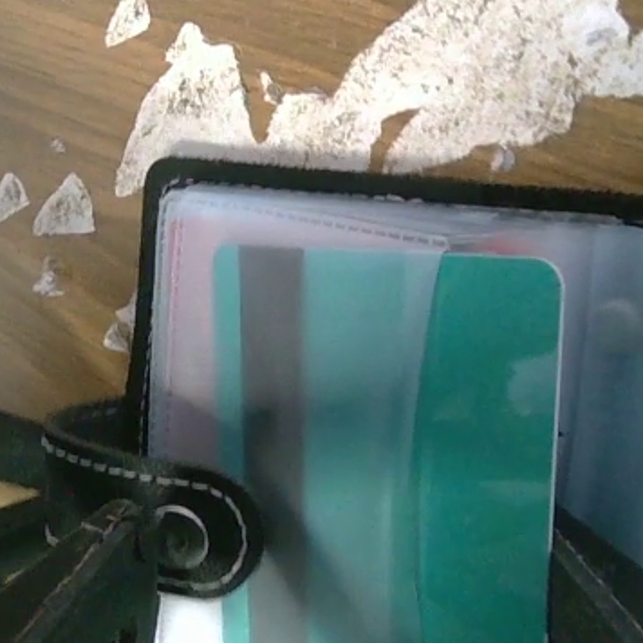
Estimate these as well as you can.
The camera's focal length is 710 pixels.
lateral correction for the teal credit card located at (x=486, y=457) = right
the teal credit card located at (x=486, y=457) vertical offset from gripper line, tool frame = up by 2.0 centimeters
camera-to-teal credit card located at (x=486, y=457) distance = 8.0 centimeters
